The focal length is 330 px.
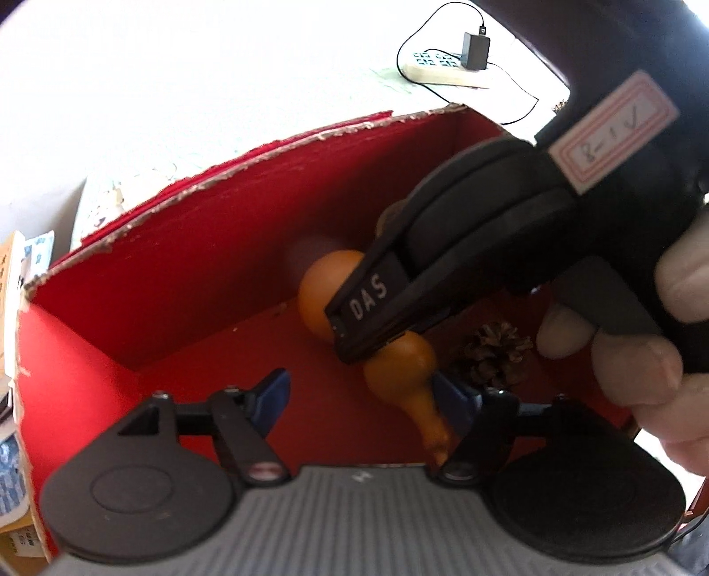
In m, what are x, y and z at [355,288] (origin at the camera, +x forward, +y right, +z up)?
(0.091, -0.003, 0.002)

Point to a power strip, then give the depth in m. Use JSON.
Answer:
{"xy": [443, 70], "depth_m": 0.442}

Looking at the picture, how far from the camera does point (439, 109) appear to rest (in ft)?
0.572

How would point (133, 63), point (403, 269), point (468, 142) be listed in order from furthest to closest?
point (133, 63) → point (468, 142) → point (403, 269)

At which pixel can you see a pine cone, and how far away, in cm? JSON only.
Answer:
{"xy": [492, 354], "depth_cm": 18.4}

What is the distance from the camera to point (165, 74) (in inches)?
13.48

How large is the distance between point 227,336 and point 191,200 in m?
0.122

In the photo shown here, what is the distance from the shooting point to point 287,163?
154mm

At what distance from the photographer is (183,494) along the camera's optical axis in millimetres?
47

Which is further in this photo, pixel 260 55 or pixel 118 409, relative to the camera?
pixel 260 55

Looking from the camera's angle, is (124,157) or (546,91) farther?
(546,91)

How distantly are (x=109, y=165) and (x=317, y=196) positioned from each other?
0.446m

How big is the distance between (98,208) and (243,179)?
1.144ft

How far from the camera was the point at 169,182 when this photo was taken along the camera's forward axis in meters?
0.335

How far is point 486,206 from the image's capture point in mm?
57

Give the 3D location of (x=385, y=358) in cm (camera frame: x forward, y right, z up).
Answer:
(13.8, 0.9, -2.7)

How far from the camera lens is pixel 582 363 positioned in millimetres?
173

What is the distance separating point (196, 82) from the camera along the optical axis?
1.264ft

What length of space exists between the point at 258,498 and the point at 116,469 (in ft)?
0.108
